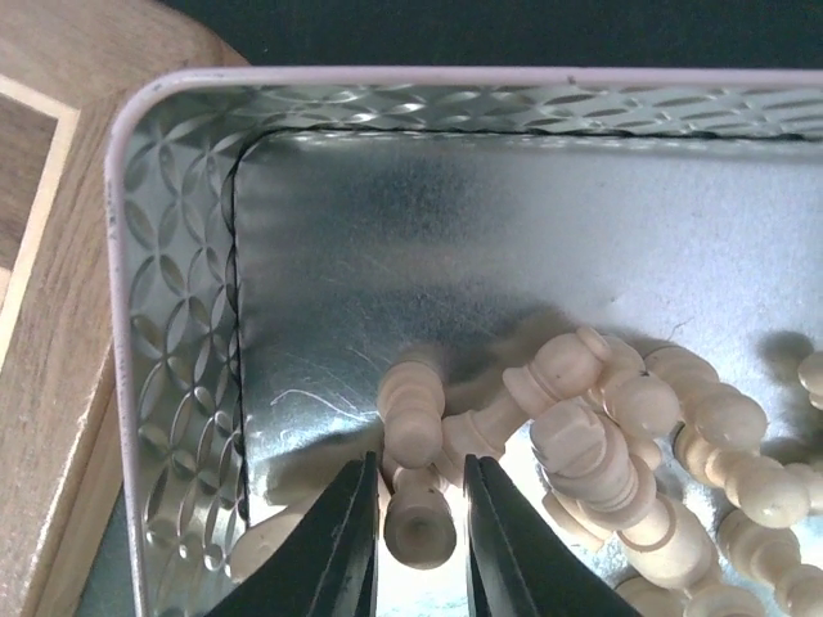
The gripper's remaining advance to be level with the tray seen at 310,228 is four centimetres.
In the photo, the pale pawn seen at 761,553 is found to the right of the gripper.
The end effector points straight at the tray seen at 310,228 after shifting two centimetres left and four centimetres up.
